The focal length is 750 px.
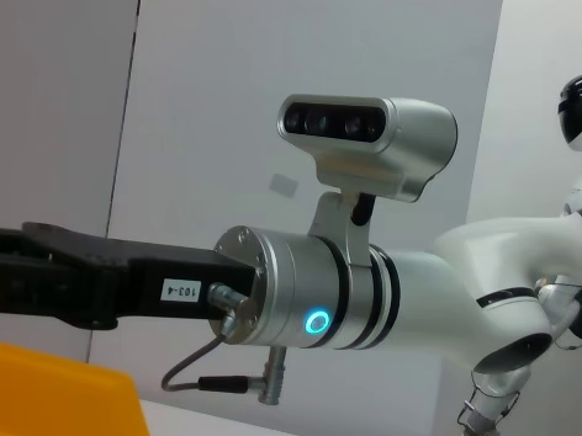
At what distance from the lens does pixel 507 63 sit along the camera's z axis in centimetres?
245.7

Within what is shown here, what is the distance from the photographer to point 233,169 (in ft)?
2.779

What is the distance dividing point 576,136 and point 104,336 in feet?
4.934

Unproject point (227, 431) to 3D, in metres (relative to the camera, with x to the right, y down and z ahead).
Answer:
(-0.066, 0.223, 0.786)

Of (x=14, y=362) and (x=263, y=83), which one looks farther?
(x=263, y=83)

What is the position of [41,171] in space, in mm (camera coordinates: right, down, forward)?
(-239, -44, 724)

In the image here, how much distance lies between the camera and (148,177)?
33.97 inches

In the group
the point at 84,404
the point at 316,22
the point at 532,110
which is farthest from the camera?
the point at 532,110

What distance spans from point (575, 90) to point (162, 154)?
57.61 inches

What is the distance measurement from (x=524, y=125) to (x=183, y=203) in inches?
73.39

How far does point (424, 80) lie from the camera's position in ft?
2.654

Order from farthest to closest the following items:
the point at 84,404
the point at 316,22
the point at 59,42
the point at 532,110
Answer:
the point at 532,110
the point at 316,22
the point at 59,42
the point at 84,404

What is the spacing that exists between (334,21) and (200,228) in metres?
0.275

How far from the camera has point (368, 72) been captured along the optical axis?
819mm

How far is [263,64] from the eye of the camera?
838 mm

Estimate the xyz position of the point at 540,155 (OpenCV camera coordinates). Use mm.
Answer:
(819, -205, 2470)

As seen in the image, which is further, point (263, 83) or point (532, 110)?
point (532, 110)

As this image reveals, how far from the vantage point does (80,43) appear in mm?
759

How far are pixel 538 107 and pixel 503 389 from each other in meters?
1.016

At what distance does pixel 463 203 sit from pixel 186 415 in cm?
37.5

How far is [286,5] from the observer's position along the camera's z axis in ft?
2.728

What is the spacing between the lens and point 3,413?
1.743 ft
